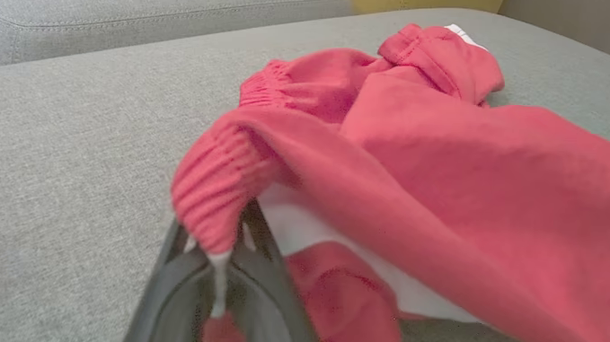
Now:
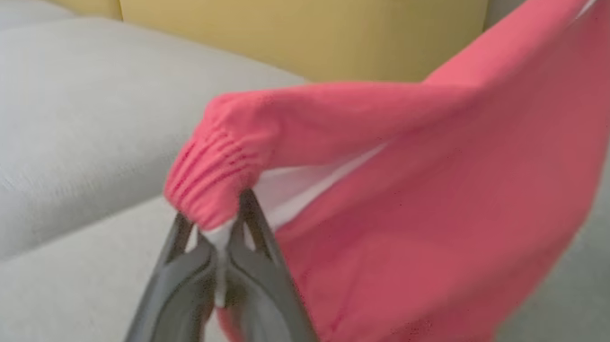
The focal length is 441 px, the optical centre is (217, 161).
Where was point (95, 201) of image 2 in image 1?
[82, 45]
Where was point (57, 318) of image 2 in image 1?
[22, 109]
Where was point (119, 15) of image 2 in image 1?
out of view
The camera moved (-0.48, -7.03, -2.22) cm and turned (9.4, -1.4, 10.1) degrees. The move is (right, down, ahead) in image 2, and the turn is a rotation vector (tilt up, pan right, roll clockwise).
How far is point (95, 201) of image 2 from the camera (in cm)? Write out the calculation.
Same point in image 1: (82, 45)
Lens distortion: small
With the camera's turn undone = (82, 45) rotated by (-9.4, 1.4, -10.1) degrees = (85, 143)
Disparity in y = 143 - 201 = -58 px
Pixels from centre = 143 - 161 = -18 px
Depth = (focal length × move down - pixels from centre × move ahead) / disparity = (441 × (-7.03) - (-18) × (-2.22)) / (-58) = (-3100.23 - 39.96) / (-58) = -3140.19 / (-58) = 54.1 cm
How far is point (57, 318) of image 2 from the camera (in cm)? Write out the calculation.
Same point in image 1: (22, 109)
Lens distortion: small
With the camera's turn undone = (22, 109) rotated by (-9.4, 1.4, -10.1) degrees = (35, 215)
Disparity in y = 215 - 318 = -103 px
Pixels from centre = 215 - 161 = 54 px
Depth = (focal length × move down - pixels from centre × move ahead) / disparity = (441 × (-7.03) - 54 × (-2.22)) / (-103) = (-3100.23 - (-119.88)) / (-103) = -2980.35 / (-103) = 28.9 cm
